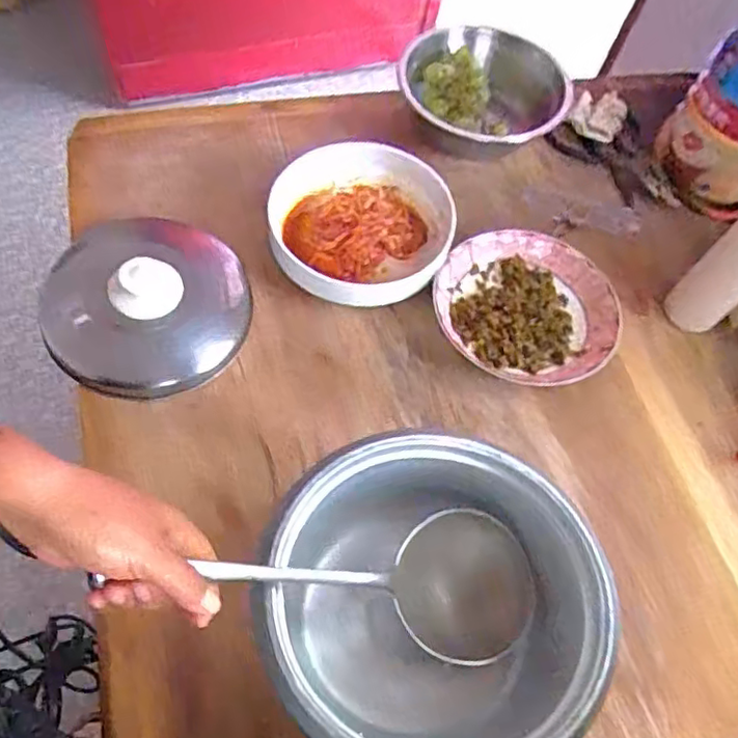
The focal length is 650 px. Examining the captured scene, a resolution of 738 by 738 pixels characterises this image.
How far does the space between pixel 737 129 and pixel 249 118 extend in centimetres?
56.1

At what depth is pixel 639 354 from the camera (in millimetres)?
707

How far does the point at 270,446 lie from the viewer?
1.996ft

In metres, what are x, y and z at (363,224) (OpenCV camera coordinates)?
(-0.011, -0.155, 0.754)

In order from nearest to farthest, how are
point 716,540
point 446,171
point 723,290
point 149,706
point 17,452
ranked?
point 17,452, point 149,706, point 716,540, point 723,290, point 446,171

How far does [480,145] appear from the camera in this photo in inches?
32.81

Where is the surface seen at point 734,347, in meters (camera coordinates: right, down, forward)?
(0.403, -0.017, 0.782)

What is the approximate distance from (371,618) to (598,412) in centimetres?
30.8

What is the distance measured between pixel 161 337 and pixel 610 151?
2.003 feet

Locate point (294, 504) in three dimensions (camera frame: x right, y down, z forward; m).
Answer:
(-0.057, 0.102, 0.469)

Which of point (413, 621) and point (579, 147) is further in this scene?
point (579, 147)

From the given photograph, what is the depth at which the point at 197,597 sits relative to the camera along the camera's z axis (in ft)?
1.196

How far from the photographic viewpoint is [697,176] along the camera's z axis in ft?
2.787

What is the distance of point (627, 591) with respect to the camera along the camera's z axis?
24.48 inches

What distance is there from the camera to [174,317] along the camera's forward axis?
2.200 ft

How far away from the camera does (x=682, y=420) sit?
2.277ft

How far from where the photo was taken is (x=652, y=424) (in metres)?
0.678

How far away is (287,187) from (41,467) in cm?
49.5

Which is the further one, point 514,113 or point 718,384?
point 514,113

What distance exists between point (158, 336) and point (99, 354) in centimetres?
6.6

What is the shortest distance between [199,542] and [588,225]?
623 millimetres

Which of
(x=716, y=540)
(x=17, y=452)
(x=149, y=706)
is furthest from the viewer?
(x=716, y=540)
